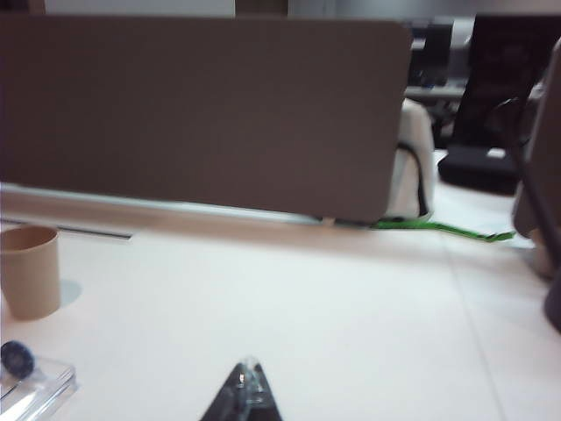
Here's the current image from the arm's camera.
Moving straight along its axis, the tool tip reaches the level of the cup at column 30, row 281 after 10.5in.
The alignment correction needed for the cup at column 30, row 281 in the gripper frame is 10.9in left and 8.5in down.
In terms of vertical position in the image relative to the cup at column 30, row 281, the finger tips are further down.
